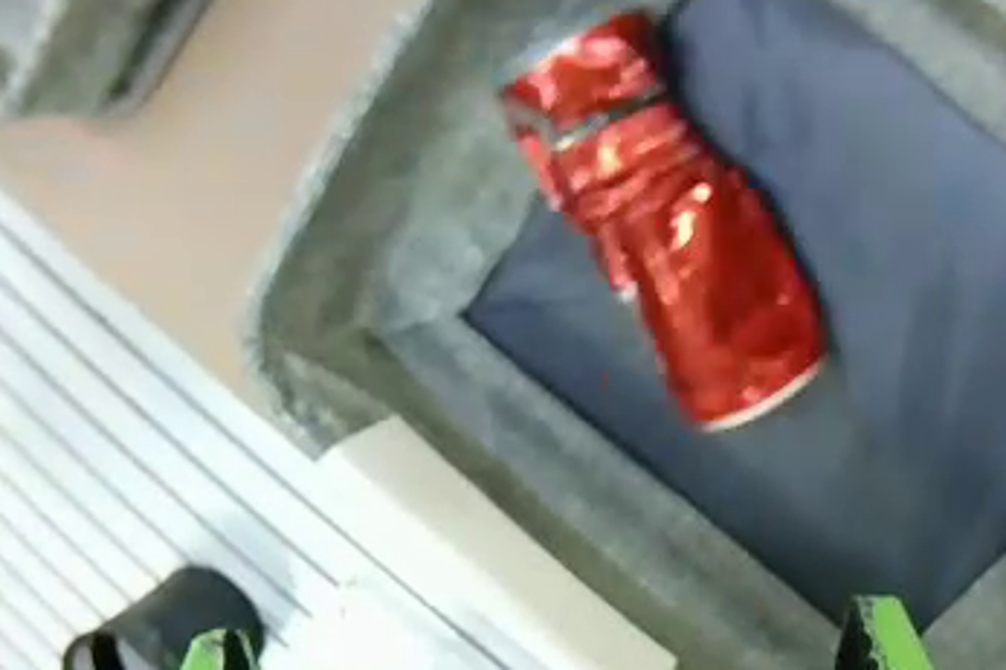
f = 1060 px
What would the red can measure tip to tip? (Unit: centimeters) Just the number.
12.5
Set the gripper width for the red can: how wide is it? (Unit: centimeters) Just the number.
5.0
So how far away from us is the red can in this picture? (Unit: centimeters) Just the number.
29.8
